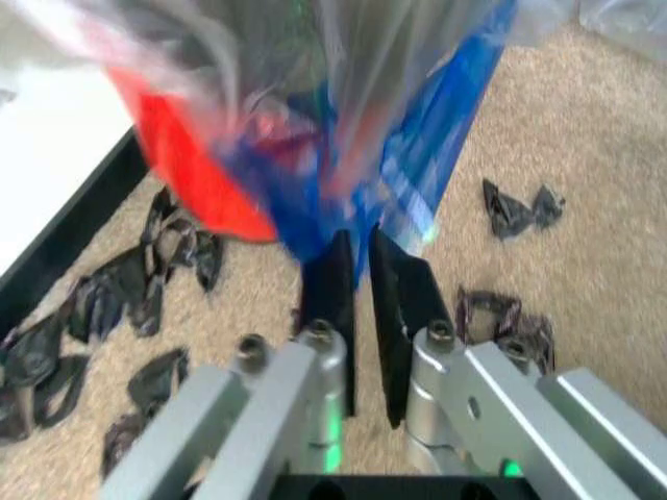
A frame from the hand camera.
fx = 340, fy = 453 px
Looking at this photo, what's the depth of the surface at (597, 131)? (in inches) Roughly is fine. 15 inches
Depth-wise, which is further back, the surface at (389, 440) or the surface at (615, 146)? the surface at (615, 146)
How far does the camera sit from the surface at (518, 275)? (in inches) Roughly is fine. 14 inches
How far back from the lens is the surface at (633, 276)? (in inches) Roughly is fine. 13 inches
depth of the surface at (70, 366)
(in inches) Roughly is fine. 15 inches
